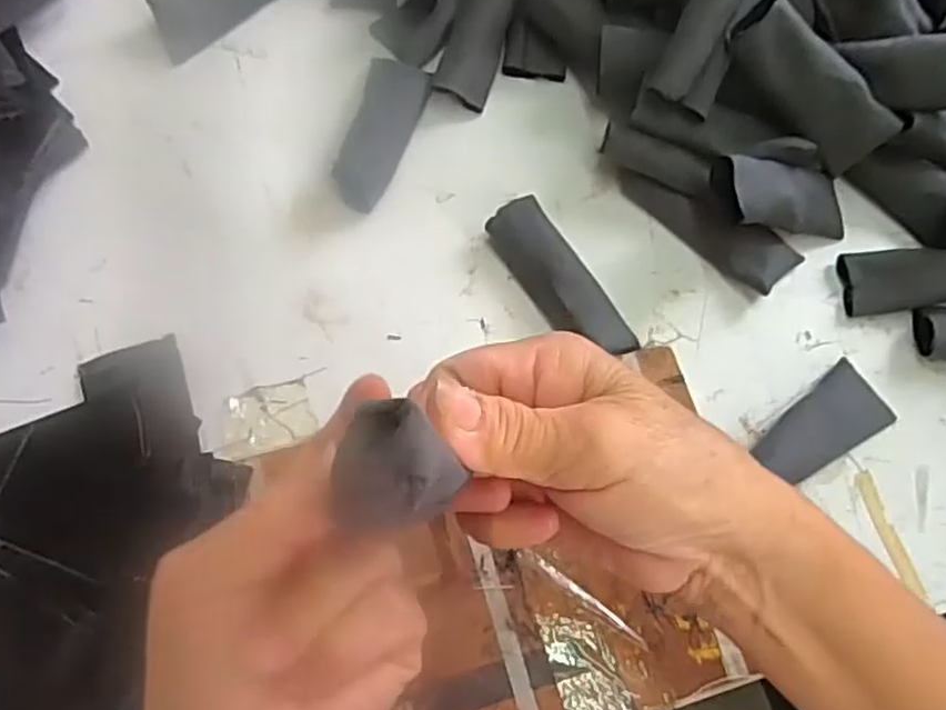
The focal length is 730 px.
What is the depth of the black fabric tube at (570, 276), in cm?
41.5
